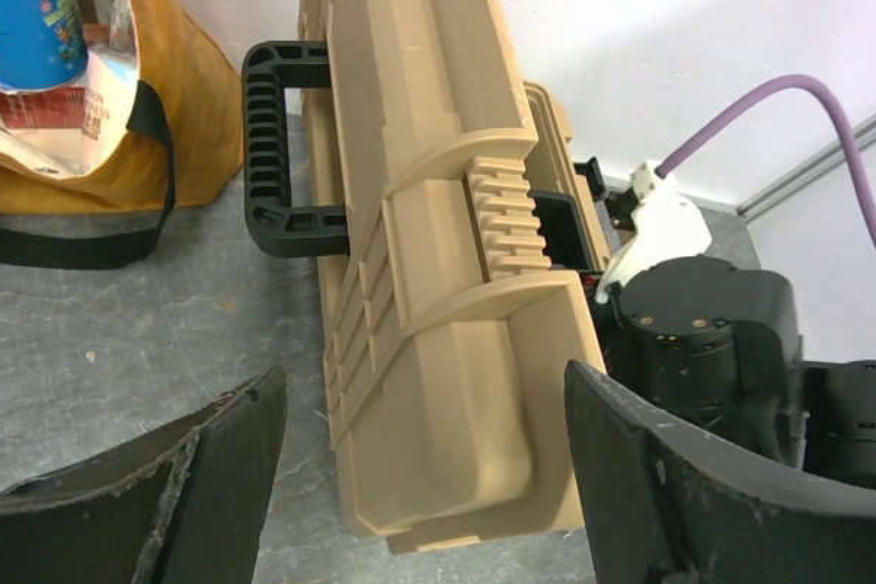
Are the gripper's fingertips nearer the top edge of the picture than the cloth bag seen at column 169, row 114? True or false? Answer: False
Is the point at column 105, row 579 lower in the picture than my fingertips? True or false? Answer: True
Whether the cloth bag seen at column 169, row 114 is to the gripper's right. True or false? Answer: False
